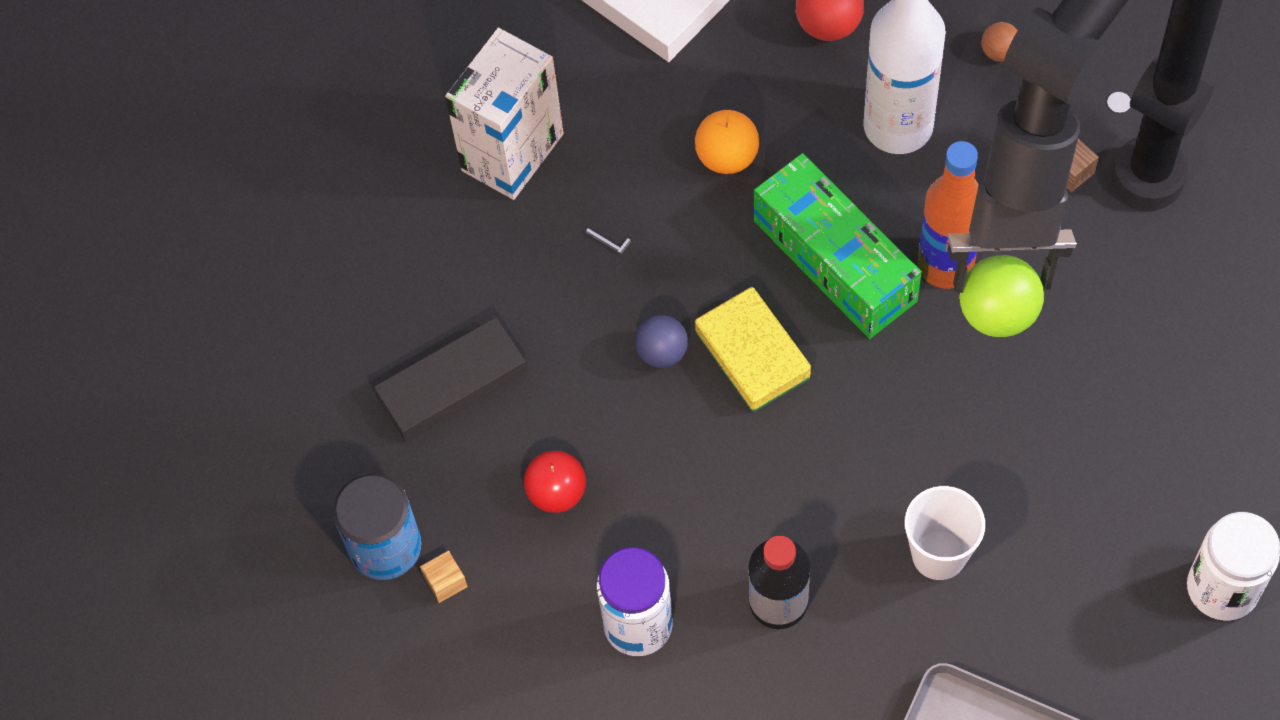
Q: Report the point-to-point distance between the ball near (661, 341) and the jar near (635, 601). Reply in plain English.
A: It's about 0.32 meters.
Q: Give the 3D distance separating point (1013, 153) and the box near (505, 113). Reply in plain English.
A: Approximately 0.63 meters.
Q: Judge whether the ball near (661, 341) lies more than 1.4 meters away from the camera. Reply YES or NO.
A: YES
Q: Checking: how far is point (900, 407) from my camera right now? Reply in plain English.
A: Its depth is about 2.56 meters.
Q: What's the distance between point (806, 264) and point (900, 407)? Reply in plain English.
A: Straight line: 0.18 meters.
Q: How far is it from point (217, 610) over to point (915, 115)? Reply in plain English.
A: Looks like 0.89 meters.
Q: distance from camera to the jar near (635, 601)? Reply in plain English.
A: That's 2.34 meters.
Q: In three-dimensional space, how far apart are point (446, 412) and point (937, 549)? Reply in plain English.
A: ~0.52 meters
